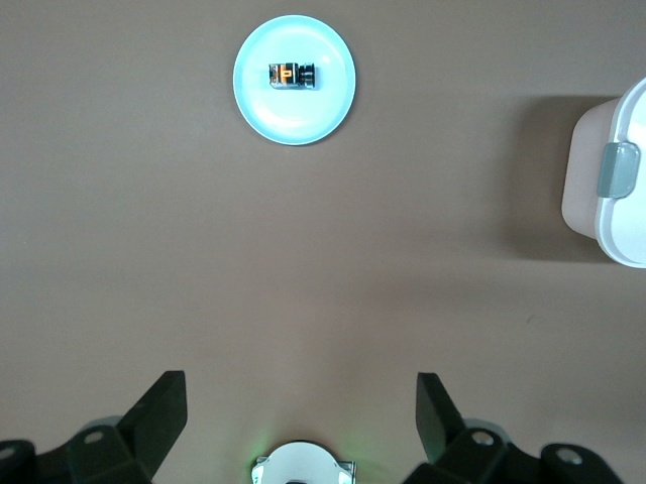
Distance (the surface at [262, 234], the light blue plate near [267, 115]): 19 cm
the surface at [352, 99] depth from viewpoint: 60 cm
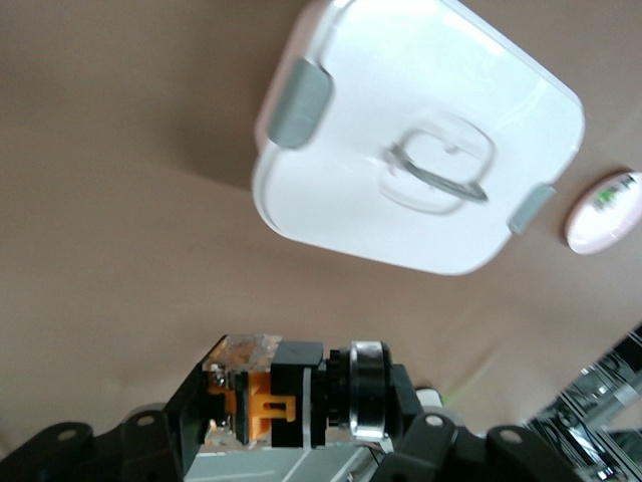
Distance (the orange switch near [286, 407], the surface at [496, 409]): 132 cm
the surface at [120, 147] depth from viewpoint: 42 cm
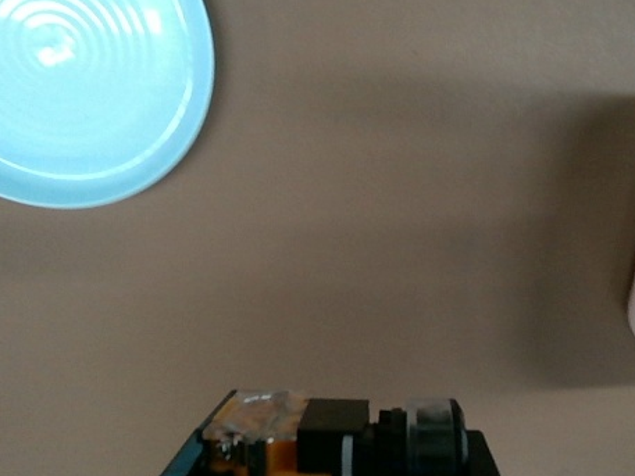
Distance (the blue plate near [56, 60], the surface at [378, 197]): 22 cm
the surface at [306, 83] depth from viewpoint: 36 cm
